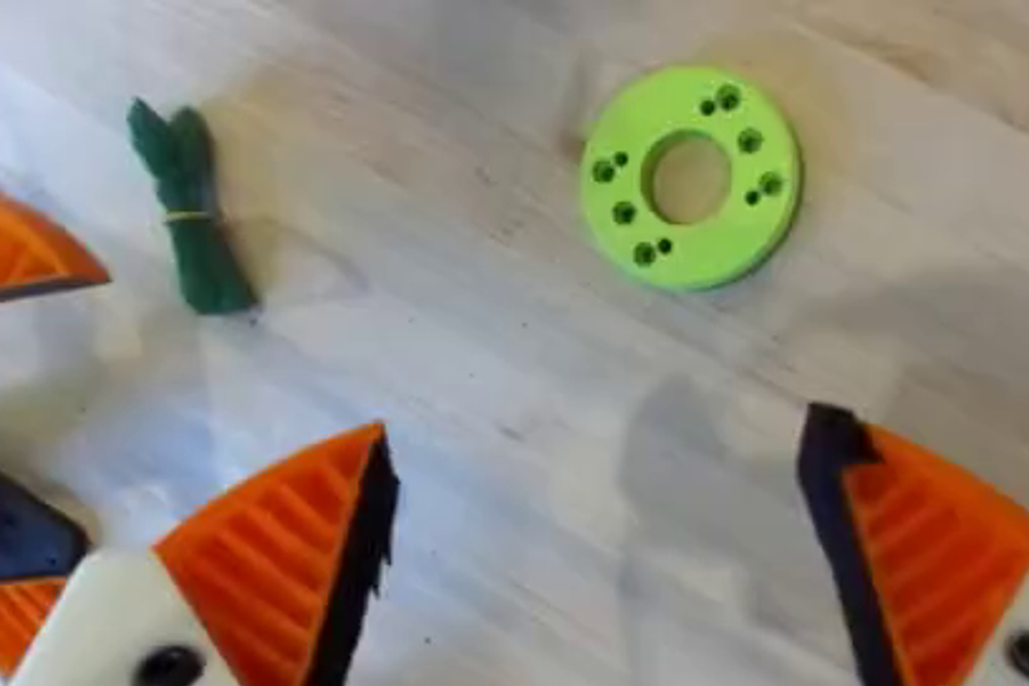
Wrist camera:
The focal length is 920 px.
width check, the lime-green disc at (689, 175) vs 5 cm: is it wider
(Y/N) Answer: Y
In three-dimensional space, how far apart are the slim dark green vegetable at (187, 205) and the lime-green disc at (689, 175)? Report lengths in centimeters. Reply in plain English. Answer: I get 23.6 cm.
